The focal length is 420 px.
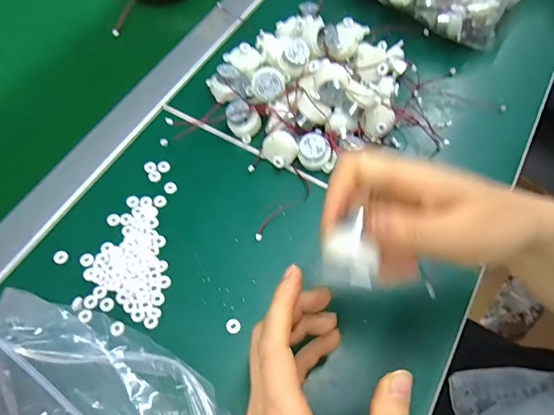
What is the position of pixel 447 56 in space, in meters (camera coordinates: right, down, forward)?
(0.200, -0.176, 0.491)

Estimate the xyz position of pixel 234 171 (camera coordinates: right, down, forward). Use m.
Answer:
(-0.041, -0.034, 0.400)

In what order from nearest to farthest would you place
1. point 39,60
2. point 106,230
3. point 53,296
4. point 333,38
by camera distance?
point 53,296, point 106,230, point 333,38, point 39,60

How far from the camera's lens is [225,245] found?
0.37m

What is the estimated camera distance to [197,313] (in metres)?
0.34

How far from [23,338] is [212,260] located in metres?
0.15

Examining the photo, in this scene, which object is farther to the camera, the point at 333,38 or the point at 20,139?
the point at 20,139

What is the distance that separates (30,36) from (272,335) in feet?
2.35

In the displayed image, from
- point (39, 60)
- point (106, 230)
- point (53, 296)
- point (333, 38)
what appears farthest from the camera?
point (39, 60)

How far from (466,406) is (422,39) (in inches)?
16.15

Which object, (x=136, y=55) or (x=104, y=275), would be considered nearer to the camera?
(x=104, y=275)

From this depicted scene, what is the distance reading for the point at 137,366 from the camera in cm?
26.2

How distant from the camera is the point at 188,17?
1.777ft

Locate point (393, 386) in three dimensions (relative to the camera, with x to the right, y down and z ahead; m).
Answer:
(0.060, 0.092, 0.216)

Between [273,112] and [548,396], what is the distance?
1.159 feet

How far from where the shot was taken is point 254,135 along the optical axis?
41.6 centimetres

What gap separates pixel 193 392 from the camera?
0.28 m

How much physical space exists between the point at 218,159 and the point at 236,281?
0.406 ft

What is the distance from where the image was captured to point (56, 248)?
36.7cm

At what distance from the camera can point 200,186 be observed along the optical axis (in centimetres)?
39.5

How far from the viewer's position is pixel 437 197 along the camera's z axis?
0.760 feet

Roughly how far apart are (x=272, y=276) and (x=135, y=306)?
0.371 ft

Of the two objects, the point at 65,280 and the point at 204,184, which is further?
the point at 204,184
